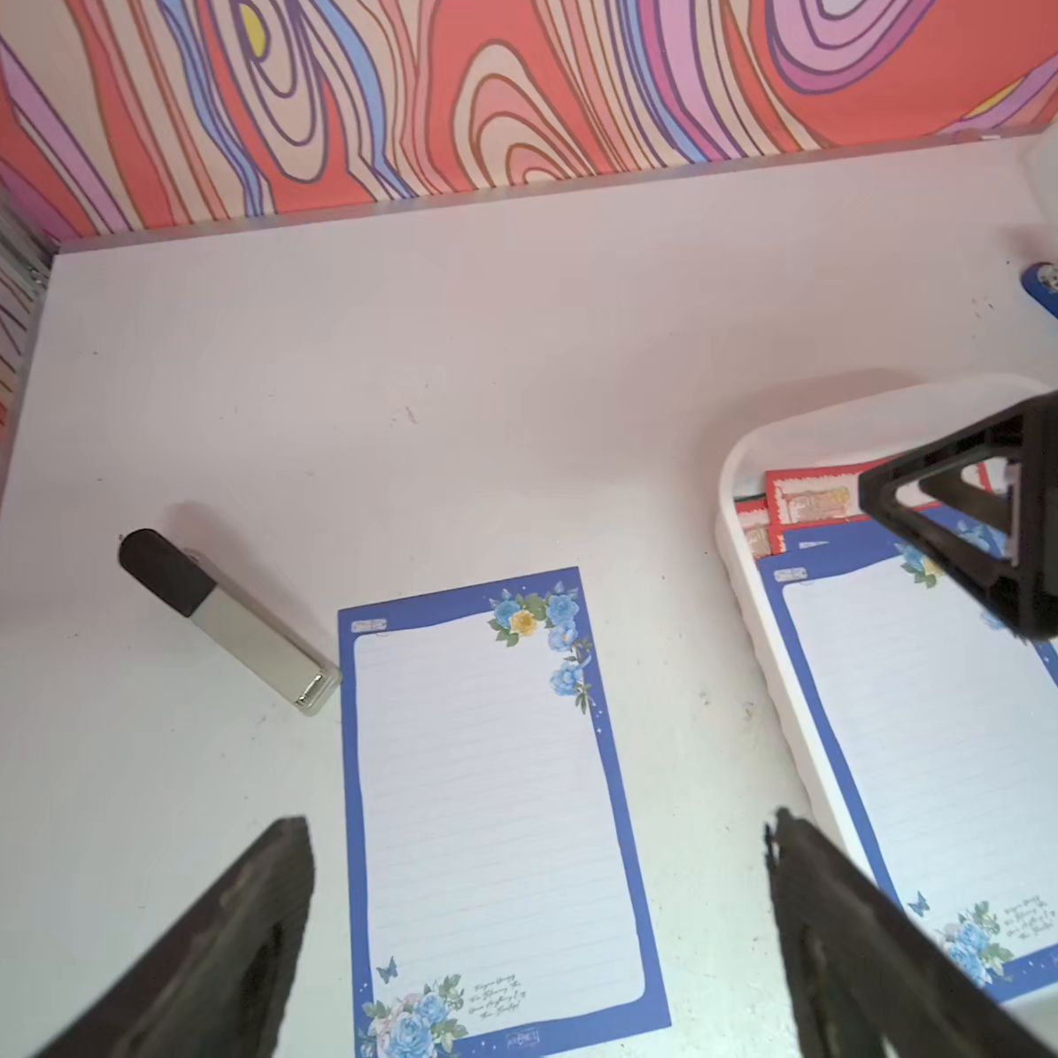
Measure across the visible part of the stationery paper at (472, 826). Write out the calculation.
True span ≈ 16.7 cm
Opposite edges: (348, 850), (625, 798)
Apparent span = √((625 - 348)² + (850 - 798)²) = 282 px
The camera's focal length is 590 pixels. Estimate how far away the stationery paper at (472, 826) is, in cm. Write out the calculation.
Depth = focal length · true span / apparent span = 590 · 16.7 / 282 = 34.9 cm
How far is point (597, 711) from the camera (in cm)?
37.7
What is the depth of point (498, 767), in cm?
36.5
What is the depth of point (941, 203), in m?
0.558
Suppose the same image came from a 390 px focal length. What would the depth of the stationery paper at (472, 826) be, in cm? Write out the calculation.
Depth = focal length · true span / apparent span = 390 · 16.7 / 282 = 23.1 cm
